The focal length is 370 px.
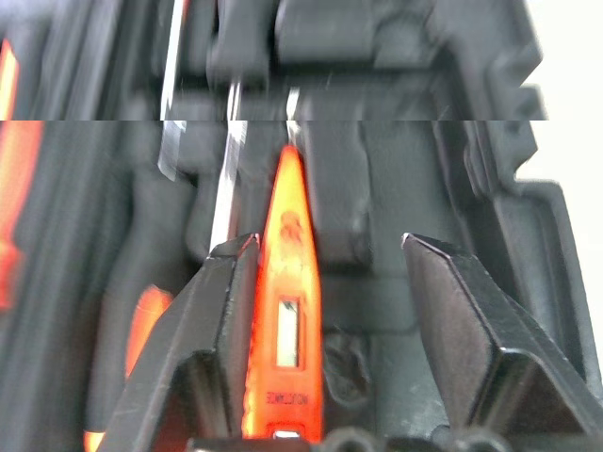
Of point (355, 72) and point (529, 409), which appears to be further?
point (355, 72)

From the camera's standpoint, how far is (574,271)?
0.294 ft

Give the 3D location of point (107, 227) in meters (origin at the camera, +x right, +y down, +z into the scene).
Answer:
(-0.057, 0.000, 0.110)

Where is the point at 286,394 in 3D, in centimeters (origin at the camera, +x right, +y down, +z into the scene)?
(-0.3, 3.9, 8.7)

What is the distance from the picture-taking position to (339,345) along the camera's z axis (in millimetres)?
99

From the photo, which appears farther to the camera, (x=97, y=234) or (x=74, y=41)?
(x=74, y=41)

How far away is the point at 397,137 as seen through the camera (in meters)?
0.128

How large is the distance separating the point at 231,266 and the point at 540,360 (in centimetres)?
6.4

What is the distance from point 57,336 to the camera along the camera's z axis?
0.099 meters

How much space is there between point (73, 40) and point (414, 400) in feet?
0.539

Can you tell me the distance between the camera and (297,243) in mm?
100

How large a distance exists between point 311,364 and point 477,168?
0.075 metres

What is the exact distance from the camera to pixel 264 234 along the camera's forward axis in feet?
0.382

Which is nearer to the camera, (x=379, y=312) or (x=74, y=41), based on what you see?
(x=379, y=312)

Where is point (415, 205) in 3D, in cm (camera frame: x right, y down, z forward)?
(3.7, -0.7, 12.0)

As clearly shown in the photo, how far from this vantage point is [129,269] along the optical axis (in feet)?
0.339

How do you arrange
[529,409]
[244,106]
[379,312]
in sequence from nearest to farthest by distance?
[529,409] → [379,312] → [244,106]

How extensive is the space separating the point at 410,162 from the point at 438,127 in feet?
0.054

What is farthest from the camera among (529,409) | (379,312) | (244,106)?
(244,106)

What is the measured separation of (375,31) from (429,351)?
0.110 meters

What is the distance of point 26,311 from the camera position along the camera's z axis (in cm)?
10.0

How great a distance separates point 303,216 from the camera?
0.105 meters

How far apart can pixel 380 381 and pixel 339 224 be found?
0.044 m
